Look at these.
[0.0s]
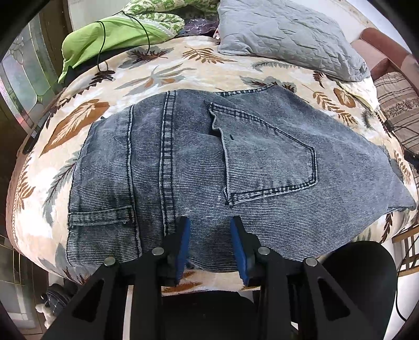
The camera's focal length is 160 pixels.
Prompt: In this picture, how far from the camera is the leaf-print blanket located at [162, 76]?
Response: Around 0.283 m.

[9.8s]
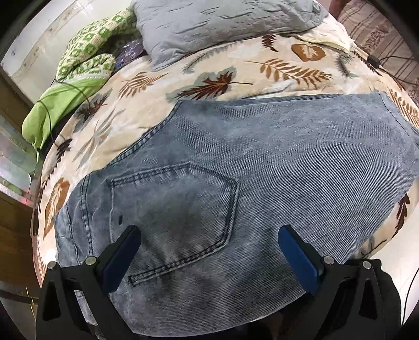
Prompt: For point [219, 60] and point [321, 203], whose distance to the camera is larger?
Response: Point [219, 60].

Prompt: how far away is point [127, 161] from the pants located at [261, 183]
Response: Around 0.160 m.

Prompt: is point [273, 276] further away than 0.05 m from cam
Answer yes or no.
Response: Yes.

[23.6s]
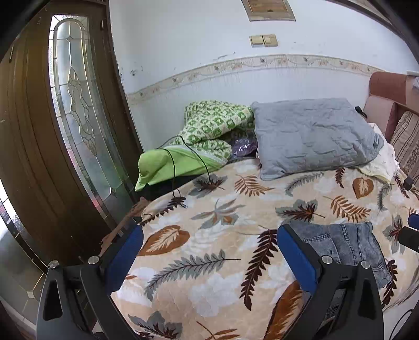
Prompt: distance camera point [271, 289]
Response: Around 0.251 m.

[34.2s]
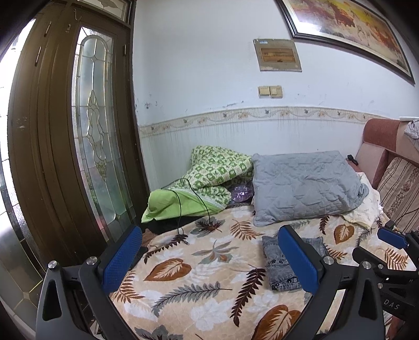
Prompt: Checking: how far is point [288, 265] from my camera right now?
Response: Around 0.384 m.

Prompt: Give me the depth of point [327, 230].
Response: Around 0.556 m.

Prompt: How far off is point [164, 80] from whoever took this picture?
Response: Around 1.087 m.

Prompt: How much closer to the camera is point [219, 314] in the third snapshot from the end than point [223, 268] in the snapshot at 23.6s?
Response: 0.233 m.

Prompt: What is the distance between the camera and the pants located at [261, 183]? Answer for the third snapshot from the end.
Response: Around 0.135 m.

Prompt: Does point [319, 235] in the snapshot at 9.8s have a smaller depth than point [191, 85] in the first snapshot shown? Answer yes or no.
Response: Yes.

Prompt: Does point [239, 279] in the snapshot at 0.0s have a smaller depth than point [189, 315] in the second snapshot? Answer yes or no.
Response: No.

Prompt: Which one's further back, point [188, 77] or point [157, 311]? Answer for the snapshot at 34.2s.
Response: Point [188, 77].

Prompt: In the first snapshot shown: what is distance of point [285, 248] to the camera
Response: Around 0.113 m.

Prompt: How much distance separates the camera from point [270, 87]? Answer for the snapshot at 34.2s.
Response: Around 0.938 m.

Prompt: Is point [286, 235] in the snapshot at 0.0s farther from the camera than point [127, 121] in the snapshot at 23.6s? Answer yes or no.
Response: No.

